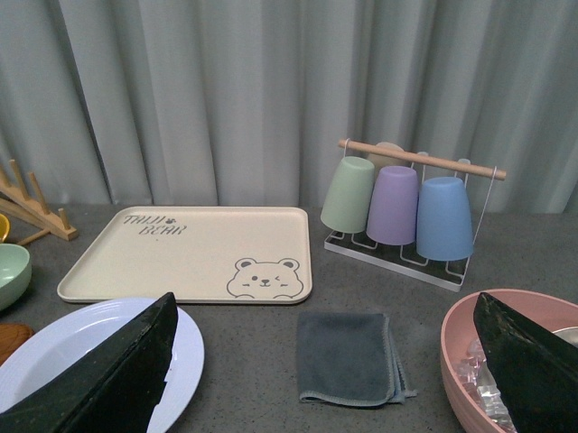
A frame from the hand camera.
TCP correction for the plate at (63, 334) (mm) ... left: 282, down: 265
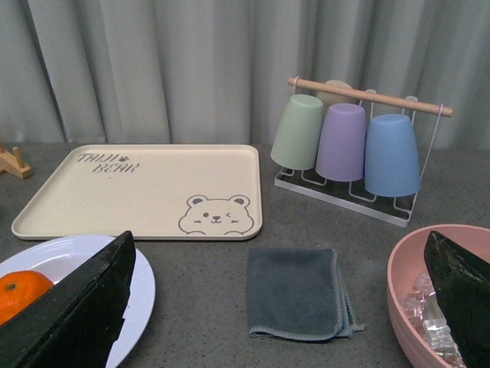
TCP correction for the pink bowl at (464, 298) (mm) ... right: 45, down: 1
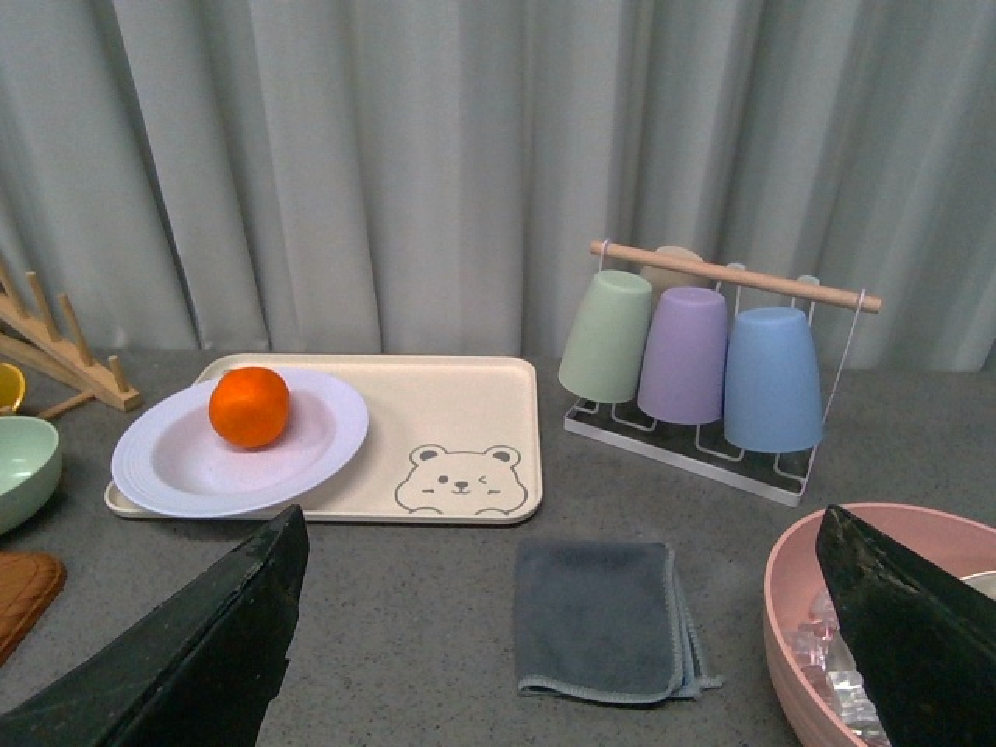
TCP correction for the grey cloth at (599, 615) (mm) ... right: 62, down: 291
